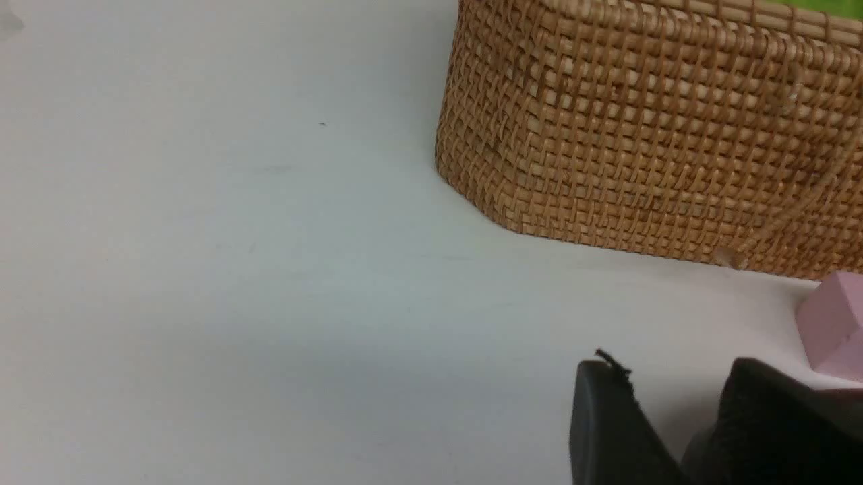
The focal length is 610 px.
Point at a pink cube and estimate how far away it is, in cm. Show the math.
Location: (832, 324)
Opposite edges: (828, 275), (828, 374)
Size in the image = 374 - 275 = 99 px
Real size ≈ 4.4 cm
Depth = focal length × real size / size in the image = 610 × 4.4 / 99 = 27.1 cm
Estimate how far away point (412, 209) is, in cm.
30.0
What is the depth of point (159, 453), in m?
0.196
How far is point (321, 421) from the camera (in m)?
0.213
